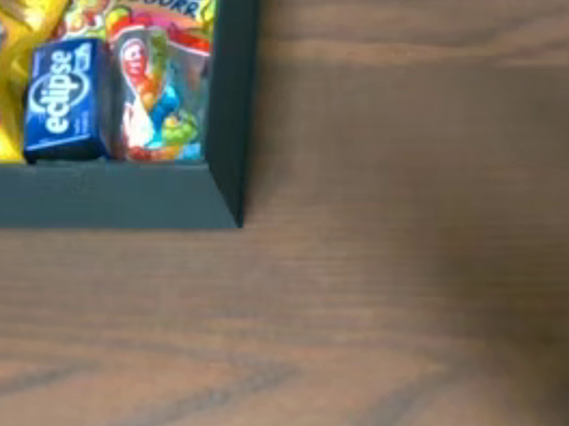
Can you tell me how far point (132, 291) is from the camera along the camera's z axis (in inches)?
14.82

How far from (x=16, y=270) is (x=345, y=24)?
0.23 metres

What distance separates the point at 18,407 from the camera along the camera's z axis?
0.36 meters

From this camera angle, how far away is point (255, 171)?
1.297 ft

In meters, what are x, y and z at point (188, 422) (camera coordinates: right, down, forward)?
(-0.047, 0.105, 0.345)

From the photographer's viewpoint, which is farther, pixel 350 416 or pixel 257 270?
pixel 257 270

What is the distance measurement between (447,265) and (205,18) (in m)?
0.19

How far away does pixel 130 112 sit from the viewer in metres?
0.37

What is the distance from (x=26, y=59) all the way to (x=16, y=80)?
0.01 meters

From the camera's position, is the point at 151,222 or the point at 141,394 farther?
the point at 151,222

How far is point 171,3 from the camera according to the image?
1.266 ft

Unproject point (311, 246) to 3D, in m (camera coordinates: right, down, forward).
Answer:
(0.015, 0.018, 0.374)

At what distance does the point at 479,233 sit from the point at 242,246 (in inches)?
4.99

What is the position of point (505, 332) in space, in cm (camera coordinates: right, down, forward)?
(11.2, 6.0, 34.3)

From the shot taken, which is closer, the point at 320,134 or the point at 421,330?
the point at 421,330

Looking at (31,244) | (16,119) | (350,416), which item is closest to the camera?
(350,416)

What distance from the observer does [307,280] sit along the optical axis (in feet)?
1.20

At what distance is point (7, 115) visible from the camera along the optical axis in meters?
0.36

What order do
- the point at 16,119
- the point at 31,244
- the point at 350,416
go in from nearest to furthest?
the point at 350,416 < the point at 16,119 < the point at 31,244

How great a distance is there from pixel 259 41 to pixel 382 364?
0.21 metres

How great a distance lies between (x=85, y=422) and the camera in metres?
0.35

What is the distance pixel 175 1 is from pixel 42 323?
0.607 feet

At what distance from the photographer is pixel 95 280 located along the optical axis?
1.251 feet
